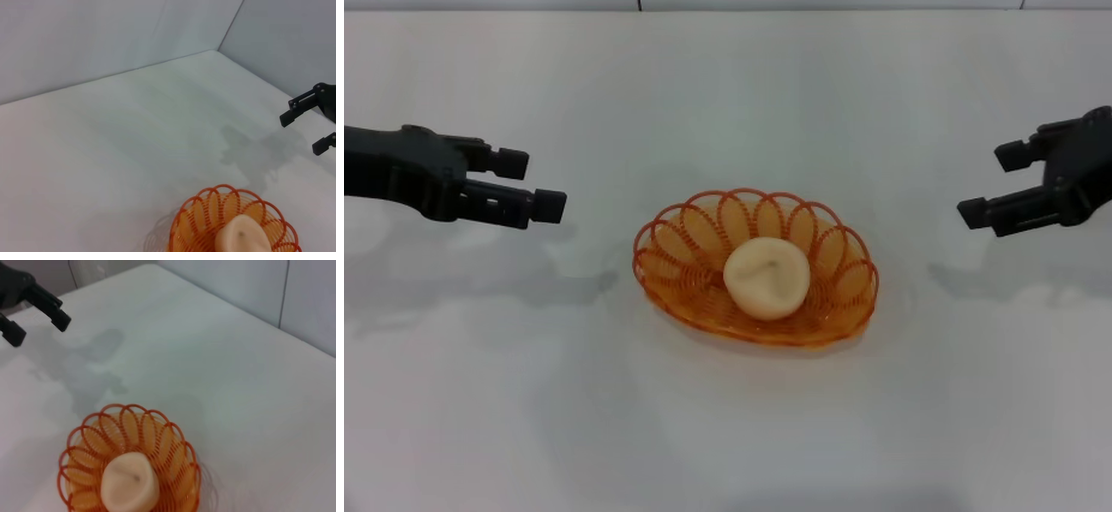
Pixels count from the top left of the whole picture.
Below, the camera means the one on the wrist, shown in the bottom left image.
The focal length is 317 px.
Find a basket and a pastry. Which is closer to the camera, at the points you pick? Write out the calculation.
Basket: pixel (100, 436), depth ≈ 37.8 cm
Pastry: pixel (129, 482), depth ≈ 31.2 cm
Comparison: 31.2 < 37.8
Closer: pastry
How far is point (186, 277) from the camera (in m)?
0.723
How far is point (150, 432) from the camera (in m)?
0.373
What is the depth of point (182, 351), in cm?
53.8
